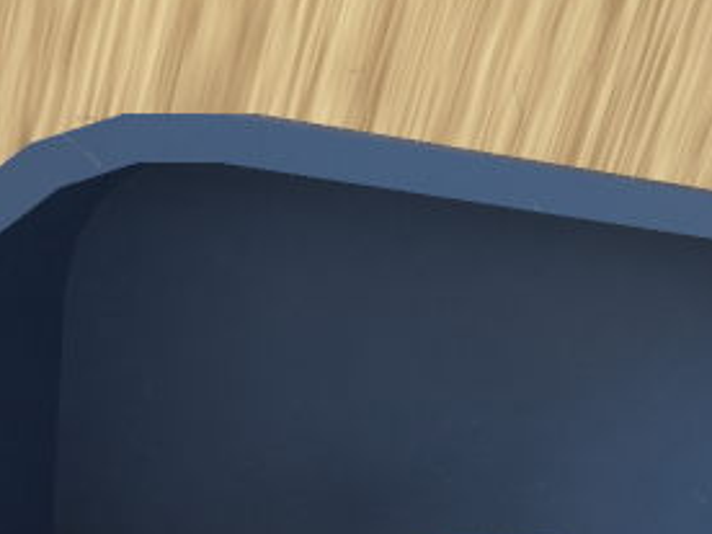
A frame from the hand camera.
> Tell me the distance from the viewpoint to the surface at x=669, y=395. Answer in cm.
~16.9 cm
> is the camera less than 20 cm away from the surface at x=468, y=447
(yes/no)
yes
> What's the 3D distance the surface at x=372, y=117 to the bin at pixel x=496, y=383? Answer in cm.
~5.5 cm
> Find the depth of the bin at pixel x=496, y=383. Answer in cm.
~16.7 cm
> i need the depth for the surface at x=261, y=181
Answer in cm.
~16.0 cm
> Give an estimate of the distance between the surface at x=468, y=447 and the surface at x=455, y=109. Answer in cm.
~6.4 cm
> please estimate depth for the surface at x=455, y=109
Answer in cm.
~16.2 cm
